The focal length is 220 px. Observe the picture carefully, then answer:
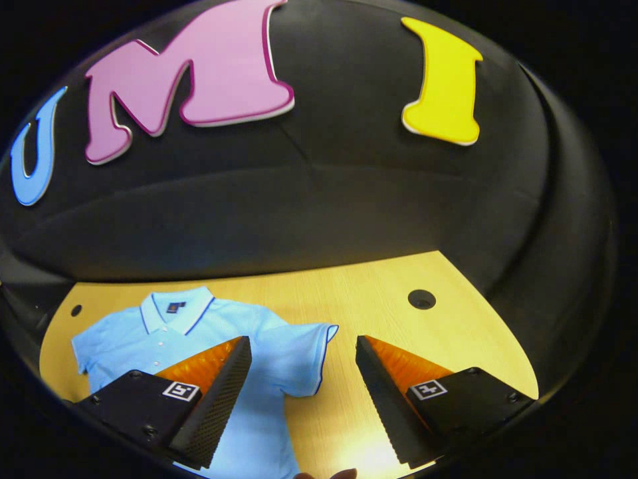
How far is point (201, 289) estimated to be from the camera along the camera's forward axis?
0.378 m

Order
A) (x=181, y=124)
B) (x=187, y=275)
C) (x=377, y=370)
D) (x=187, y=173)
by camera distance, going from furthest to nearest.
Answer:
(x=187, y=275) → (x=187, y=173) → (x=181, y=124) → (x=377, y=370)

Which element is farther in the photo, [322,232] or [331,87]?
[322,232]

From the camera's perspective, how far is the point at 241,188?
0.924 feet

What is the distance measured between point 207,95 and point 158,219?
0.233 meters

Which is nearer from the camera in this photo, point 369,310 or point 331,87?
point 331,87

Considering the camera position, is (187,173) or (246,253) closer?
(187,173)

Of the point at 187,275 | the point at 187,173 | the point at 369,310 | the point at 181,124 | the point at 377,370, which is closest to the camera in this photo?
the point at 377,370

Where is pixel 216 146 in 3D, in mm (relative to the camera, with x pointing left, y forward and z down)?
(130, 230, -140)

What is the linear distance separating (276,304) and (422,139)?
40.4cm

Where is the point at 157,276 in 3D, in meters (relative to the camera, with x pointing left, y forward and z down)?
(0.365, 0.376, 0.094)

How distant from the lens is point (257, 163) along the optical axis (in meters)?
0.261

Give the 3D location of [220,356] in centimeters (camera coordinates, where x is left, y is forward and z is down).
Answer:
(5.8, 10.0, 8.0)

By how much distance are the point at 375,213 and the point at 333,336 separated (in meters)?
0.243

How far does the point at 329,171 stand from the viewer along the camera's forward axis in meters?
0.293

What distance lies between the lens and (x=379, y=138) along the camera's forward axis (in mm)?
269

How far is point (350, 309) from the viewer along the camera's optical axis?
346 mm

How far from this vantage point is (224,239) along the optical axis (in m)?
0.342

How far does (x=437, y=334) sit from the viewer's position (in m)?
0.273

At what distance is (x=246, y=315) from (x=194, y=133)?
1.092 feet

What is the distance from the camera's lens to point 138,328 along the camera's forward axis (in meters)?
0.256

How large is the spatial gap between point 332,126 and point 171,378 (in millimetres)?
323

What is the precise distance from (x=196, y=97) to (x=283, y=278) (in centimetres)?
39.3
